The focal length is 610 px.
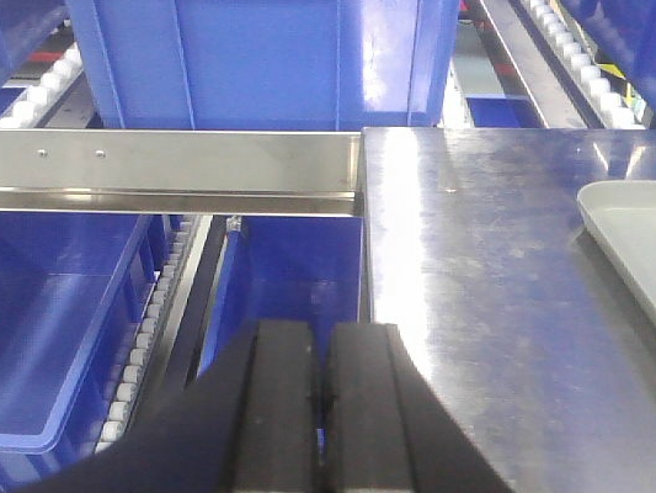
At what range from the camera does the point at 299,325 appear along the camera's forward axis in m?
0.121

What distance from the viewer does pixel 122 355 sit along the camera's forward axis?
1.005 m

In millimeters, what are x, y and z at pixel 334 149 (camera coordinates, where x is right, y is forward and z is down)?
(6, 560, -89)

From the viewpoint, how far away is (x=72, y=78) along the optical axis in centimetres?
68.6

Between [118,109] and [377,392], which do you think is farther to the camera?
[118,109]

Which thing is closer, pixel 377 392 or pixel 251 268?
pixel 377 392

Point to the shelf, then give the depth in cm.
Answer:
(134,171), 58.3 cm

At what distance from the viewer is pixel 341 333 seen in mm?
114

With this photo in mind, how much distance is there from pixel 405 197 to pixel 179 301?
821 mm

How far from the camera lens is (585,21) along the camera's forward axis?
784 mm

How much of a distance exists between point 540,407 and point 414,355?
0.209 ft

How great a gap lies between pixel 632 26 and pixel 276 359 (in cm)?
68.6

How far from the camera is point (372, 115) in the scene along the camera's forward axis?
55.2 centimetres

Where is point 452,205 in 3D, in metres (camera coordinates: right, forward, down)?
(0.085, 0.419, -0.028)

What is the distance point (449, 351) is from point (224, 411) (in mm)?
228

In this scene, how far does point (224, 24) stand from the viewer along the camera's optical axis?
0.489m

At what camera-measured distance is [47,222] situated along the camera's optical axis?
110.2 centimetres

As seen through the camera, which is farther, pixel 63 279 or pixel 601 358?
pixel 63 279
